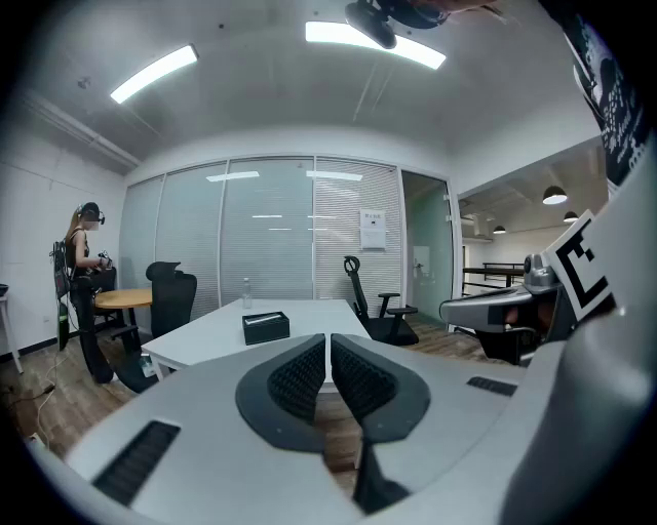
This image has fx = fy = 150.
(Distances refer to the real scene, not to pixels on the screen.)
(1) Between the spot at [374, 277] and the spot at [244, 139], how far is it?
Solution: around 2.5 m
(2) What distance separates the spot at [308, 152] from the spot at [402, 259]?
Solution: around 1.8 m
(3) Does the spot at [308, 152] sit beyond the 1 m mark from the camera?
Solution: yes
